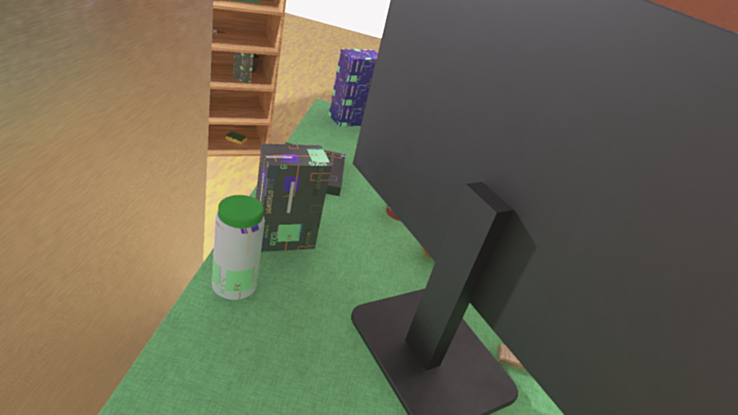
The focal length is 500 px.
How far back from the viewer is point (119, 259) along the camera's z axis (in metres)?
1.152

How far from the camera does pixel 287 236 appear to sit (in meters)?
0.812

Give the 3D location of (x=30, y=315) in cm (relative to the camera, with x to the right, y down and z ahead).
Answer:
(-59.7, 19.1, 88.2)

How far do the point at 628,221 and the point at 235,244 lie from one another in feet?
1.505

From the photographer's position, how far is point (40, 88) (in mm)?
756

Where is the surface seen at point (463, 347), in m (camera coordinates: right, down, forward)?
(0.137, 0.203, 0.728)

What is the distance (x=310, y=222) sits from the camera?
0.809 meters

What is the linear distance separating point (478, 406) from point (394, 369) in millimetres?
118

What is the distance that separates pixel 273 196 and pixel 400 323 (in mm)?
269

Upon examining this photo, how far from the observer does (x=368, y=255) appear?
0.865m

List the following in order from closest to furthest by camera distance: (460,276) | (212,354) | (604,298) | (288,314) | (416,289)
(604,298)
(460,276)
(212,354)
(288,314)
(416,289)

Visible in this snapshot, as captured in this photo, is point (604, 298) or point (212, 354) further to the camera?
point (212, 354)

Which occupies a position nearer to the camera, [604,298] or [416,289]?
[604,298]

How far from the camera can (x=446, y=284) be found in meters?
0.617

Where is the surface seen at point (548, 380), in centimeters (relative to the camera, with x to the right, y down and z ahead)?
(18.9, 18.2, 52.8)

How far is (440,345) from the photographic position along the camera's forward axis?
65.2cm

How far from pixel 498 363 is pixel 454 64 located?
421 mm

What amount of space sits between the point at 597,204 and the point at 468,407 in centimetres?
33.3

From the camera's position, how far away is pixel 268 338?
26.66 inches

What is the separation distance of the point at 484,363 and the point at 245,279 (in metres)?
0.359

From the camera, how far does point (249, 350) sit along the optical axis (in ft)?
2.152

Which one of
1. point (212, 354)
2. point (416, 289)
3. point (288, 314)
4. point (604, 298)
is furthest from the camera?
point (416, 289)
